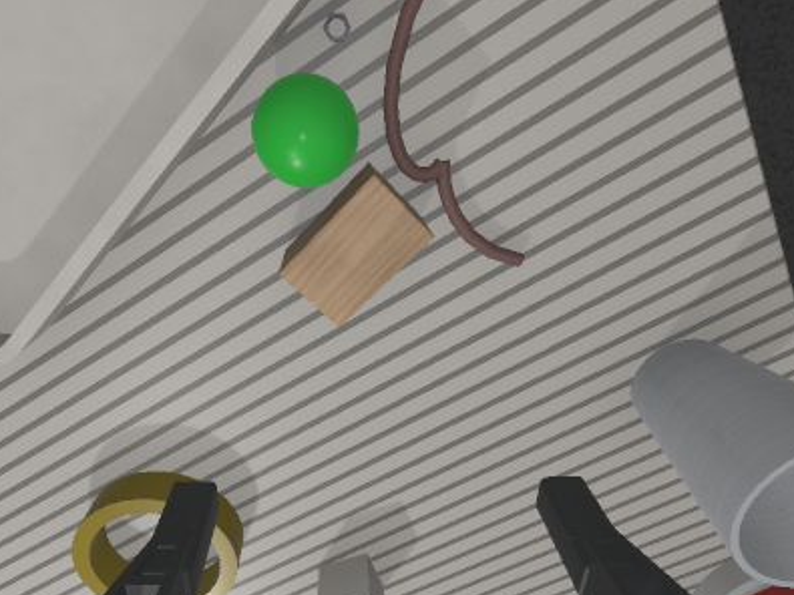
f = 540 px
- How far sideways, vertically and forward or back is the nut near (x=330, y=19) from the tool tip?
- Approximately 1.1 centimetres to the left, 11.0 centimetres up and 14.8 centimetres forward.
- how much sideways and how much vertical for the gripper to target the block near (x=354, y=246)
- Translate 0.2 centimetres to the left and 2.8 centimetres up.
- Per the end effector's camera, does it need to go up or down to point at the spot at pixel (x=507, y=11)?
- Camera frame says up.
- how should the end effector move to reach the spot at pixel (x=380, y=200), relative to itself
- The move is 0.8 centimetres to the right, 4.6 centimetres up and 11.5 centimetres forward.
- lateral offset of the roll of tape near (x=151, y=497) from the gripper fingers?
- Roughly 11.1 centimetres to the left.
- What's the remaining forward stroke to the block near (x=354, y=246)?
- The block near (x=354, y=246) is 11.5 centimetres ahead.
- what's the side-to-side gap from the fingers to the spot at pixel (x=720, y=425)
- Maybe 14.9 centimetres to the right.
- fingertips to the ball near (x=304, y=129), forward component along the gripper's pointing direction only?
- The ball near (x=304, y=129): 11.1 centimetres.
